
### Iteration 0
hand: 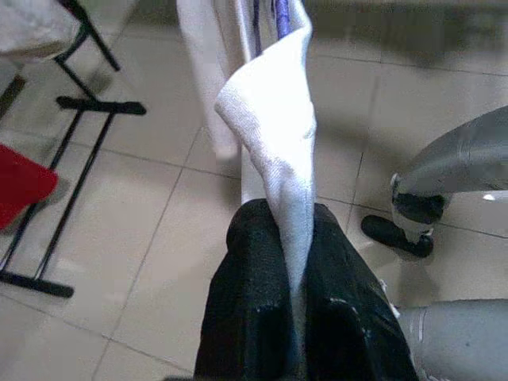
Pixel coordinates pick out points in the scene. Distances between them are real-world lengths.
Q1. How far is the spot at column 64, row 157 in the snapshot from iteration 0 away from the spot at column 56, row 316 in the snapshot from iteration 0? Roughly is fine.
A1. About 53 cm.


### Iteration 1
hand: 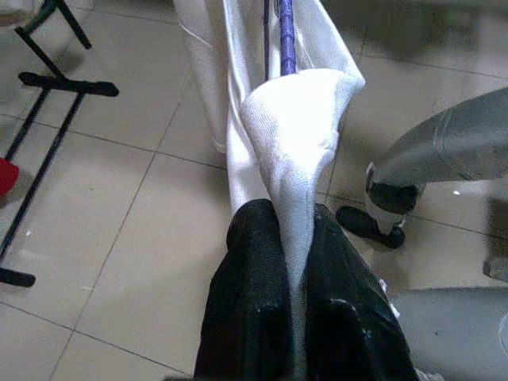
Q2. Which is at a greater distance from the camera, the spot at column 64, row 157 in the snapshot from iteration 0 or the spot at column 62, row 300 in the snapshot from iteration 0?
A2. The spot at column 64, row 157 in the snapshot from iteration 0.

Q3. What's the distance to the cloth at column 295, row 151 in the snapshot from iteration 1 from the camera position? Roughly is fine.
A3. About 7 cm.

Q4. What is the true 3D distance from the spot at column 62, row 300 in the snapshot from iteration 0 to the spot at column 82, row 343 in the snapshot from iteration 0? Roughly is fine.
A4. About 15 cm.

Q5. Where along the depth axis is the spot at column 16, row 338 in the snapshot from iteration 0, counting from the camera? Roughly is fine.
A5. About 94 cm.

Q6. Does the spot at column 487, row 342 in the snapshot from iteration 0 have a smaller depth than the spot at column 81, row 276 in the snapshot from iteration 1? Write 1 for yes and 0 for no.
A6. 1

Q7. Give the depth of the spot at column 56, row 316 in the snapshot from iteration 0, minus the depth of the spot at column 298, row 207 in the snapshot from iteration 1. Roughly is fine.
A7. 88 cm.

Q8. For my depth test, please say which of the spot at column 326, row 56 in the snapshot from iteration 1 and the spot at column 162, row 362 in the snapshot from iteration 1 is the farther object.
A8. The spot at column 162, row 362 in the snapshot from iteration 1.

